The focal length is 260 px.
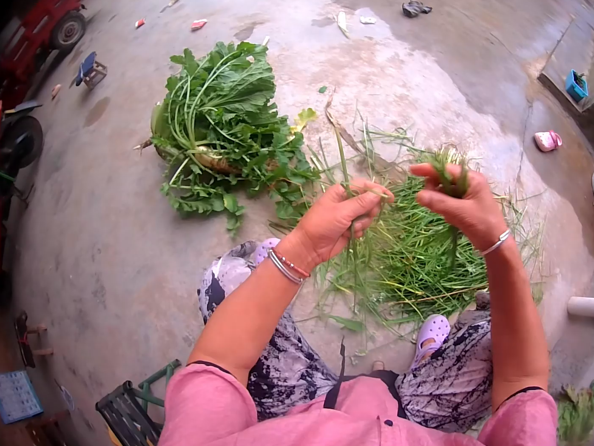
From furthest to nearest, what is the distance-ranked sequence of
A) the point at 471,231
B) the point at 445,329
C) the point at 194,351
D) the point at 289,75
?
1. the point at 289,75
2. the point at 445,329
3. the point at 194,351
4. the point at 471,231

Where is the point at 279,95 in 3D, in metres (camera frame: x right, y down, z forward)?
(-0.082, -0.517, 0.977)

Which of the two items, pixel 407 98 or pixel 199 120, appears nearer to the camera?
pixel 199 120

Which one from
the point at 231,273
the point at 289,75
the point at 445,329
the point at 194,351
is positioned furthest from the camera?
the point at 289,75

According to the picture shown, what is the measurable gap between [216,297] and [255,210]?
0.517m

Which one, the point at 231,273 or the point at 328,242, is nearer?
the point at 328,242

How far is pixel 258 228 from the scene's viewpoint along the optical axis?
2.807 ft

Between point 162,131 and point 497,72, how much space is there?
1.505 m

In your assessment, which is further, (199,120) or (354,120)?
(354,120)

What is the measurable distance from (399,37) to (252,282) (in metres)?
1.300

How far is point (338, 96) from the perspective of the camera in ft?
3.012

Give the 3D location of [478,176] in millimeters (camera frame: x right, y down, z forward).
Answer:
(191, -53, 228)

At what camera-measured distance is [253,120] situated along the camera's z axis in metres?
0.802

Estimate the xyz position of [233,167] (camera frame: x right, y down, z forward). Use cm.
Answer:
(-20.7, -17.7, 81.6)

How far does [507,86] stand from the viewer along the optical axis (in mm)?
838

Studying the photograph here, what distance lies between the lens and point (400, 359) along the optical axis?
70.7 centimetres

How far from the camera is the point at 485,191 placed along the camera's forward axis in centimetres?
22.7

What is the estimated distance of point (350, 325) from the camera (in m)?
0.719

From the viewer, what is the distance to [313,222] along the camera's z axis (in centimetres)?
29.5

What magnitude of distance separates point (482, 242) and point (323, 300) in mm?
581

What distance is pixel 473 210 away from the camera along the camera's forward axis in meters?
0.229

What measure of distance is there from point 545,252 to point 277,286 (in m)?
1.068

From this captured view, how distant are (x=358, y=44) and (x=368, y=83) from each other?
0.291 meters
